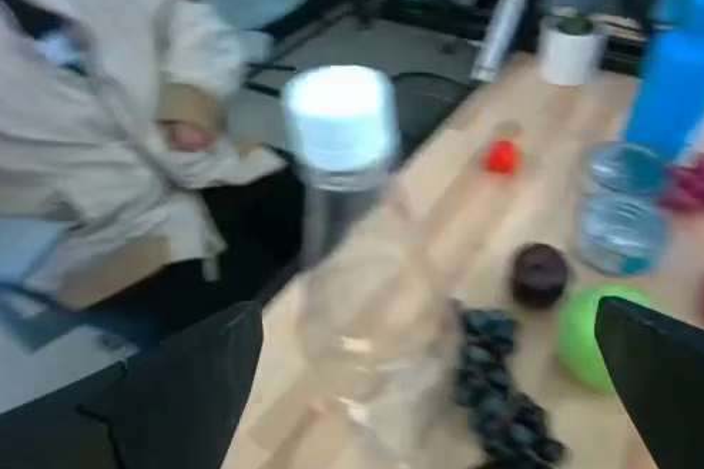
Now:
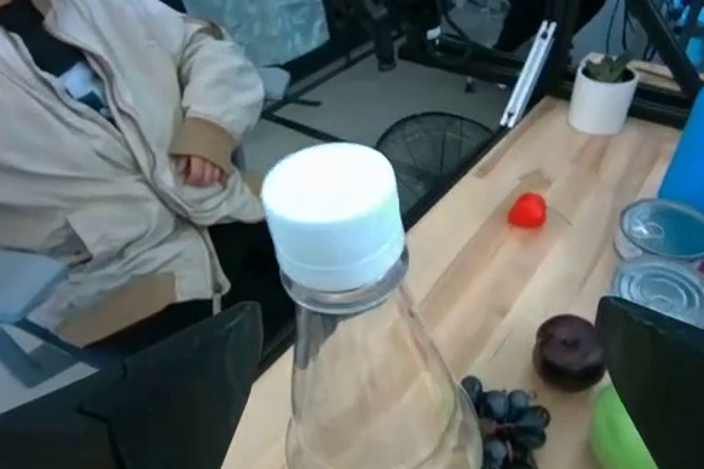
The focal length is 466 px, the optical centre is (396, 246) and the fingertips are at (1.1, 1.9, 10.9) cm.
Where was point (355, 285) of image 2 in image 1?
[360, 166]
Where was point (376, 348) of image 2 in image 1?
[374, 226]
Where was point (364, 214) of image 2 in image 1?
[366, 114]
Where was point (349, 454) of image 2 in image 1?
[354, 321]
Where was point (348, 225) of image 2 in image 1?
[355, 119]
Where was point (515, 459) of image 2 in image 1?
[490, 362]
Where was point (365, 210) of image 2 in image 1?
[367, 111]
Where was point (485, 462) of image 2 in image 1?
[463, 361]
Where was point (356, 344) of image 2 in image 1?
[359, 223]
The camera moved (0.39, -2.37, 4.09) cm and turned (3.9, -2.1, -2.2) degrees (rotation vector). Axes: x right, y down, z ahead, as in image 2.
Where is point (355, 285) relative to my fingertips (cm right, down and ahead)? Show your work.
Match in image 1: (360, 166)
Lens distortion: small
Without the rotation = (360, 166) rotated by (-3.9, 2.1, 2.2) degrees = (380, 197)
Disparity in y = 197 - 285 = -88 px
Pixels from centre = 197 - 246 = -49 px
Depth = (focal length · move down - pixels from centre · move ahead) / disparity = (466 · (-2.37) - (-49) · 4.09) / (-88) = (-1104.42 - (-200.41)) / (-88) = -904.01 / (-88) = 10.3 cm
Right of the camera = (x - centre x) · depth / focal length = (355 - 396) · 10.3 / 466 = -0.9 cm
Down from the camera = (y - centre y) · depth / focal length = (285 - 246) · 10.3 / 466 = 0.9 cm
Offset = (right, down, depth) - fingertips = (-0.9, 0.9, 10.3) - (1.1, 1.9, 10.9) = (-2.0, -1.0, -0.6) cm
Between the fingers? maybe
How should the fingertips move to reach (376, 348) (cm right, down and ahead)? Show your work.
Match in image 1: (374, 226)
Lens distortion: small
Without the rotation = (374, 226) rotated by (-3.9, 2.1, 2.2) degrees = (391, 257)
Disparity in y = 257 - 348 = -91 px
Pixels from centre = 257 - 246 = 11 px
Depth = (focal length · move down - pixels from centre · move ahead) / disparity = (466 · (-2.37) - 11 · 4.09) / (-91) = (-1104.42 - 44.99) / (-91) = -1149.41 / (-91) = 12.6 cm
Right of the camera = (x - centre x) · depth / focal length = (376 - 396) · 12.6 / 466 = -0.5 cm
Down from the camera = (y - centre y) · depth / focal length = (348 - 246) · 12.6 / 466 = 2.8 cm
Offset = (right, down, depth) - fingertips = (-0.5, 2.8, 12.6) - (1.1, 1.9, 10.9) = (-1.6, 0.9, 1.7) cm
Between the fingers? maybe
